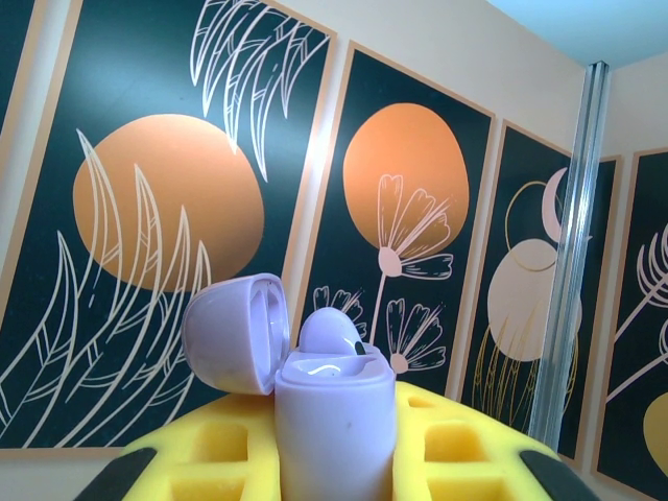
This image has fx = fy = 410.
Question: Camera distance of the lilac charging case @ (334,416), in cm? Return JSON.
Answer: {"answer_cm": 6.0}

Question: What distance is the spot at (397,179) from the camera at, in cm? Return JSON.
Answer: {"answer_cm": 68.1}

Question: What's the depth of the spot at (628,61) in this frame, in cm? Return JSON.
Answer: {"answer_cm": 86.8}

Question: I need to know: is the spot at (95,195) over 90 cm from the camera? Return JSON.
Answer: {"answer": false}

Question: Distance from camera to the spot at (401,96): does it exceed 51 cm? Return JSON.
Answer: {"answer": true}

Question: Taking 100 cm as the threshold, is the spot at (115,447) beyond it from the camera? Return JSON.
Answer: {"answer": false}

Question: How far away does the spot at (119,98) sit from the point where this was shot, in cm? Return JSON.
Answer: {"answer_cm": 49.2}

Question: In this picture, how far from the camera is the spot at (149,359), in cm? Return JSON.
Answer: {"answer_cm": 51.5}

